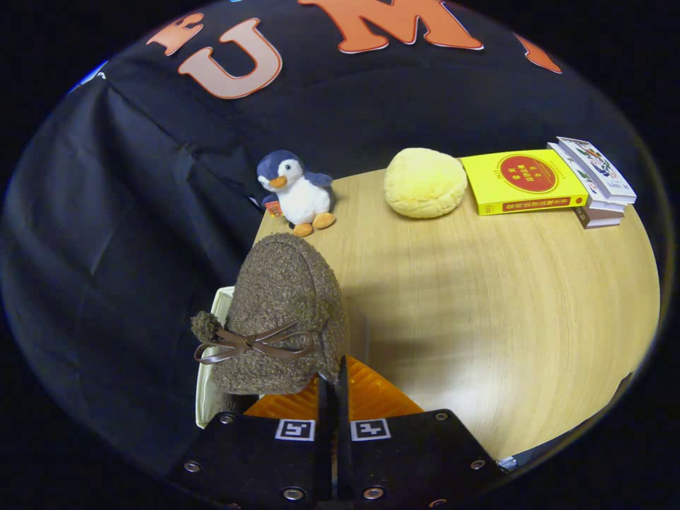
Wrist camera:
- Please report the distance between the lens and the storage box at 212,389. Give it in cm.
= 23.8
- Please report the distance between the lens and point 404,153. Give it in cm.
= 44.1
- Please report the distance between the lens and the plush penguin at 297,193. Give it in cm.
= 49.5
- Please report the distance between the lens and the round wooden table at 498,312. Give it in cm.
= 29.6
